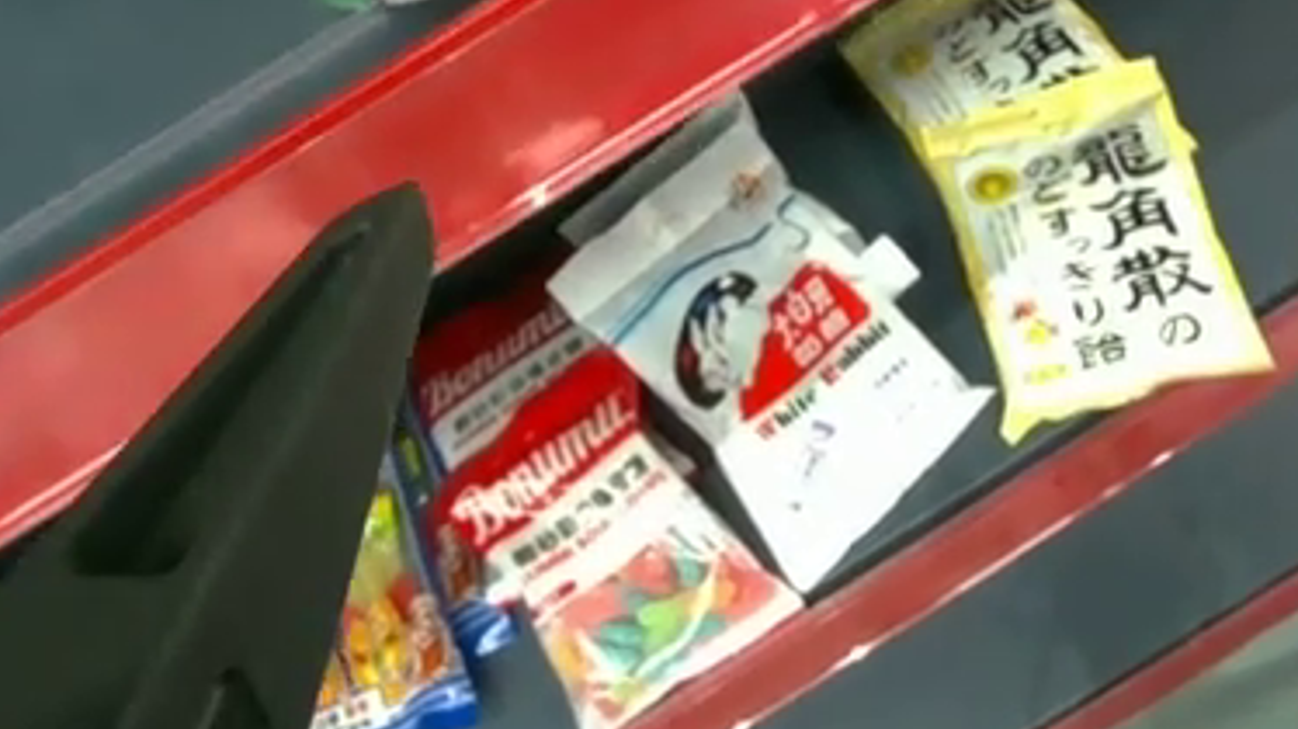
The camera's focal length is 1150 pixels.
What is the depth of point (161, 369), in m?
0.227
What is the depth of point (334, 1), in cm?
22.1
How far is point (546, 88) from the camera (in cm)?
22.4
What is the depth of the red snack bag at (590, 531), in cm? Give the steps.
Physical size: about 16.3 cm
Opposite edges: (511, 421), (694, 674)
Size in the image = sqrt((694 - 511)^2 + (674 - 421)^2) = 312 px
Depth = focal length * physical size / size in the image = 1150 * 16.3 / 312 = 60.1 cm
